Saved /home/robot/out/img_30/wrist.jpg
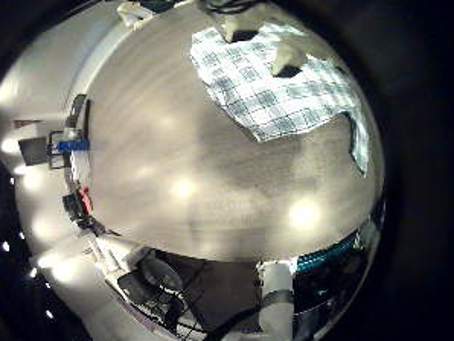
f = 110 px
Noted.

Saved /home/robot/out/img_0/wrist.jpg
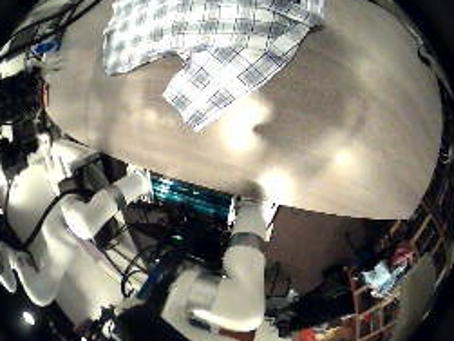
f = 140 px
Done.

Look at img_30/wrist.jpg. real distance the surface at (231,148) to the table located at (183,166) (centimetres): 11.7
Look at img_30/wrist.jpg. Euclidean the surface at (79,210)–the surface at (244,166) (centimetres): 398.7
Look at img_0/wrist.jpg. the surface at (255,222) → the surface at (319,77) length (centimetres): 35.1
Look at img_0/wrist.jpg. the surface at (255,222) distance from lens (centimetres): 34.6
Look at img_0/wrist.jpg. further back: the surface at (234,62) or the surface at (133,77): surface at (133,77)
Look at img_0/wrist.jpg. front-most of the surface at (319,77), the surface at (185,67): surface at (319,77)
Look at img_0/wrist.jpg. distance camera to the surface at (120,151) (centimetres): 36.0
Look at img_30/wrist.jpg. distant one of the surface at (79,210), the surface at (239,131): surface at (79,210)
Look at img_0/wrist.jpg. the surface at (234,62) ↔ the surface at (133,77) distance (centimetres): 25.8
